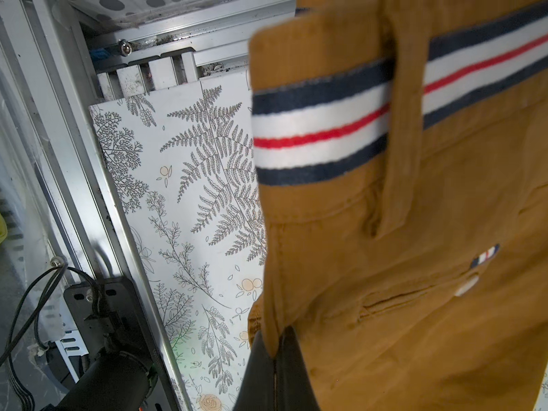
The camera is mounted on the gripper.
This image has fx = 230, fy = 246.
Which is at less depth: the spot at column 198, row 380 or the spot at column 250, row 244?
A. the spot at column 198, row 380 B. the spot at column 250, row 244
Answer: B
